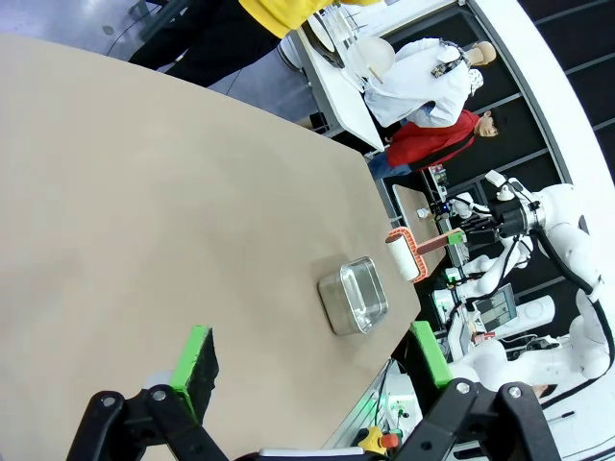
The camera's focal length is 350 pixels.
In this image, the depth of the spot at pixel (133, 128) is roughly 370 mm.
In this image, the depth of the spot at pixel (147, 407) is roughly 93 mm.
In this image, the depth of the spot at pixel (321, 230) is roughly 703 mm.
